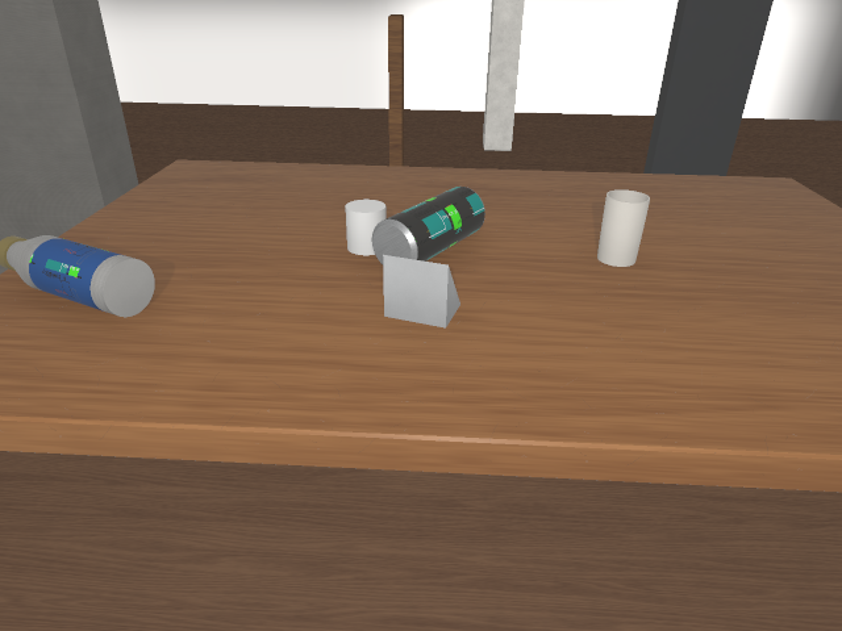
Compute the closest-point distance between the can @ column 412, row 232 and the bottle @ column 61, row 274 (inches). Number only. 7.6
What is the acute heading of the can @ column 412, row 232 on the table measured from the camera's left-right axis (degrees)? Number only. 55
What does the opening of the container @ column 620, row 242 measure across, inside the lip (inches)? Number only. 1.5
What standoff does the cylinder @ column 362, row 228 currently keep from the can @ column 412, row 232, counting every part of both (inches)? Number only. 0.5
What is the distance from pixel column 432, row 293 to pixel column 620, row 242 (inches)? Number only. 8.7
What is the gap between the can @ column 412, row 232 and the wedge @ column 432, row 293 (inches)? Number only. 1.3
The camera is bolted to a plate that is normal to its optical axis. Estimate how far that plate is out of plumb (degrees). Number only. 29
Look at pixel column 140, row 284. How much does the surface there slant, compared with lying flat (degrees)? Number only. 90
